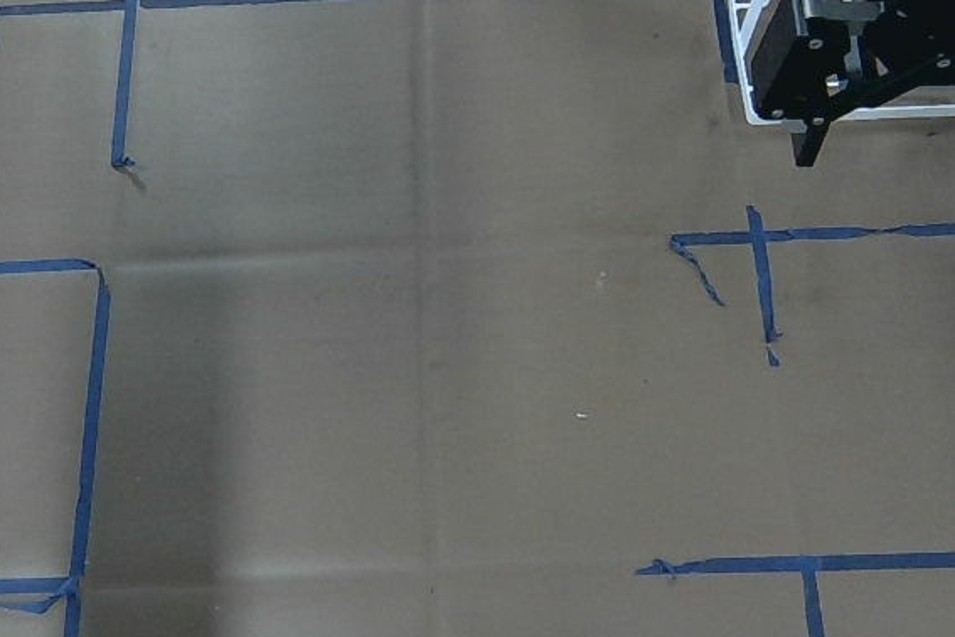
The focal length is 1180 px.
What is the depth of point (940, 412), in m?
0.812
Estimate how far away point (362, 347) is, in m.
0.858
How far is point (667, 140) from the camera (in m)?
0.913
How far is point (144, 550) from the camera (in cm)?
80.1
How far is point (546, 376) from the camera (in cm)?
84.2
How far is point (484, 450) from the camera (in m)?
0.821
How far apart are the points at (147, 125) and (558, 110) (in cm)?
32.8
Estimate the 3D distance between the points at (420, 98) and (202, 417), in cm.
30.6
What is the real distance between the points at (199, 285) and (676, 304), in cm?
35.3
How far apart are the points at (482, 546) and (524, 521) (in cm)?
3.3
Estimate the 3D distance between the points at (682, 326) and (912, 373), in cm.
16.0
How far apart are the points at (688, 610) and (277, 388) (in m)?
0.318
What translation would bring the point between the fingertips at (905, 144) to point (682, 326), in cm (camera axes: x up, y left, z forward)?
-9.8, 2.6, 31.5
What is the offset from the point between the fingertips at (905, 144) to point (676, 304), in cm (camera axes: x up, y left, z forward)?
-8.3, 2.9, 32.4
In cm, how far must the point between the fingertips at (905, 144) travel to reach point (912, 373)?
34.3
